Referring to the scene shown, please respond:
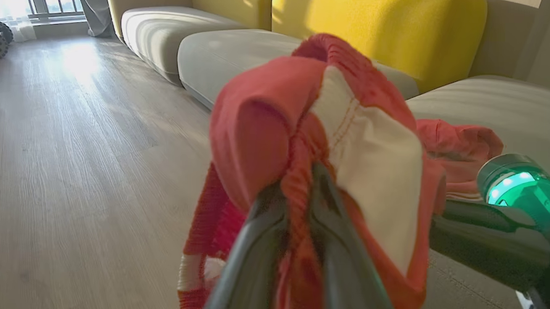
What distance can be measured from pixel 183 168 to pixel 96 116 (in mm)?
675

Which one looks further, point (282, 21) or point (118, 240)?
point (282, 21)

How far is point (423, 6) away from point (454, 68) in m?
0.264

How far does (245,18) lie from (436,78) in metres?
1.331

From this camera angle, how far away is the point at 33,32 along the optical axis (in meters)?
2.808

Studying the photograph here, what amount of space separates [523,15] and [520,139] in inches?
29.16

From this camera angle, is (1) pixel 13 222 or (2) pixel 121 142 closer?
(1) pixel 13 222

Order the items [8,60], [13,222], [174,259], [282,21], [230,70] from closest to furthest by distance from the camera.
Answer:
1. [174,259]
2. [13,222]
3. [230,70]
4. [282,21]
5. [8,60]

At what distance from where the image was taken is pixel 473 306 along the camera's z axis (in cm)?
35.8

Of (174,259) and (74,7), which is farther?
(74,7)

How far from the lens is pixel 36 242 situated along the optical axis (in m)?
0.875

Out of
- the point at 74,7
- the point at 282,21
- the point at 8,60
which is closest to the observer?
the point at 282,21

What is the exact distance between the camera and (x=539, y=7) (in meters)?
0.963

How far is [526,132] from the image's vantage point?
63.7cm

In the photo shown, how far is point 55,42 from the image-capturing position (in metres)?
2.824

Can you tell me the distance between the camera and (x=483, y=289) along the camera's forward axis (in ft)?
1.176

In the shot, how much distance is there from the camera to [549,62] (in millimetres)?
1142

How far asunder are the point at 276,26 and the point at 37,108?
132.2 cm

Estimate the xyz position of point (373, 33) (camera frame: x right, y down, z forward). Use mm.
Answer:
(412, -512, 1219)

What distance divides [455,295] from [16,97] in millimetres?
2180

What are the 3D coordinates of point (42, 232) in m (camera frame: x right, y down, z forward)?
(-0.647, 0.216, 0.904)

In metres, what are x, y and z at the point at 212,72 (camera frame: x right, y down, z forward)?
(-0.267, -0.353, 1.315)

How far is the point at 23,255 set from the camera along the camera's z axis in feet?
2.748
